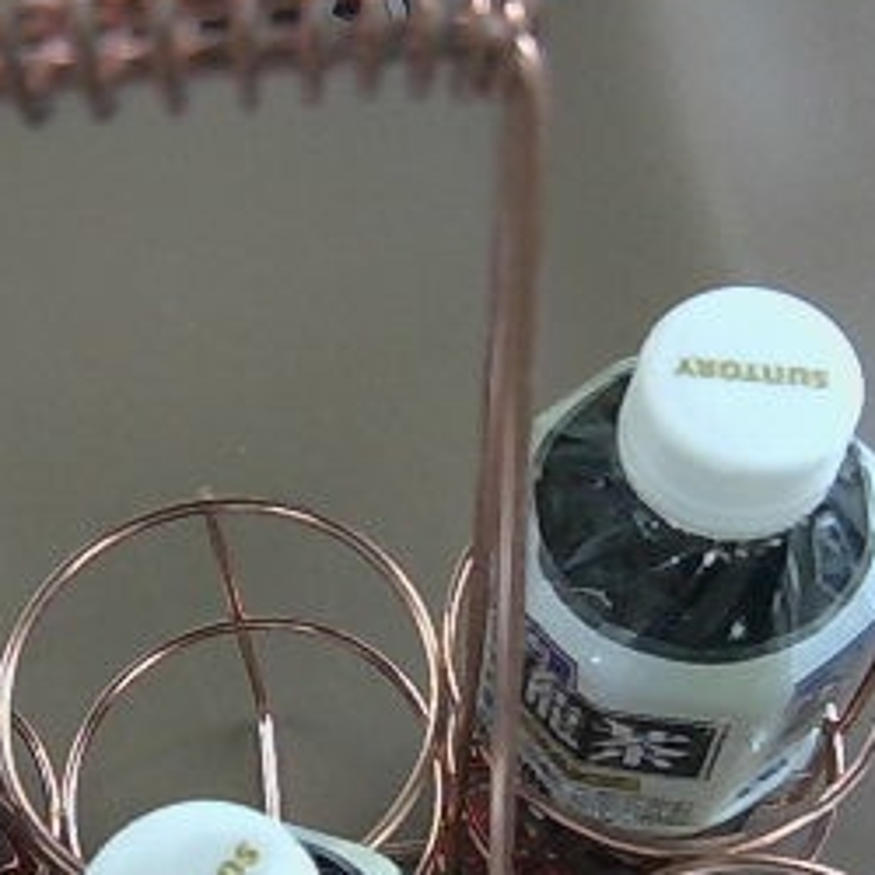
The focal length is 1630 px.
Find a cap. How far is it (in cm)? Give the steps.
Location: (743, 404)
Endpoints: (699, 534), (779, 295)
Size in pixels = √((779 − 699)² + (534 − 295)²) = 252 px
Physical size ≈ 3.5 cm
Depth = focal length × physical size ÷ size in pixels = 1630 × 3.5 ÷ 252 = 22.6 cm
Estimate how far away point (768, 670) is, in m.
0.24
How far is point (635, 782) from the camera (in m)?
0.28
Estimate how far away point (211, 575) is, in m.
0.45
